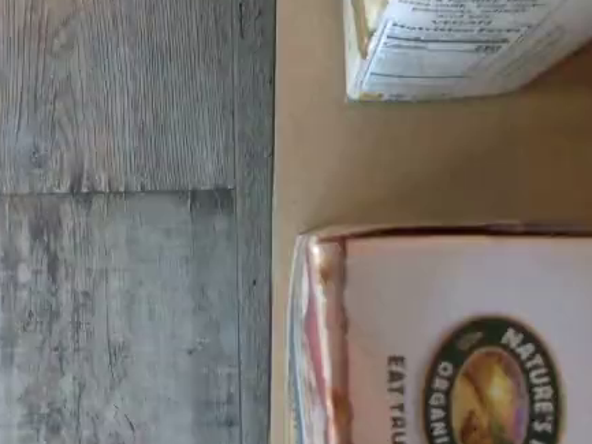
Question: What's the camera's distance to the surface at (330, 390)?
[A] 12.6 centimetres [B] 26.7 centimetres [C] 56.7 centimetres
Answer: A

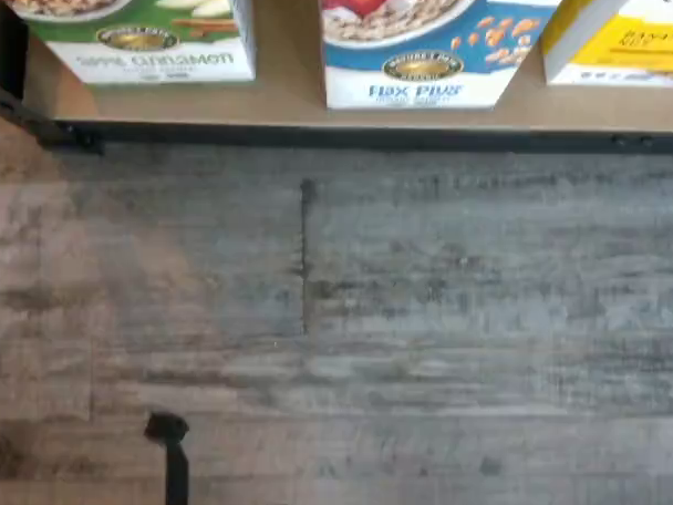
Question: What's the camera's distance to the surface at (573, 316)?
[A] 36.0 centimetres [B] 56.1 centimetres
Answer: B

